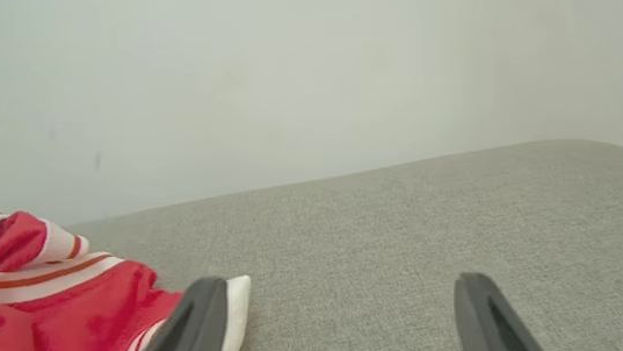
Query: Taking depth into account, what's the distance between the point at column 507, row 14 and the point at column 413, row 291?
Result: 40.0 cm
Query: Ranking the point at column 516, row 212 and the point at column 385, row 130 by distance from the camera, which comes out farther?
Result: the point at column 385, row 130
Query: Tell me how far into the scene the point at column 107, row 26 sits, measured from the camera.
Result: 57.0 cm
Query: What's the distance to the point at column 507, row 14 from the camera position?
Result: 58.8 cm
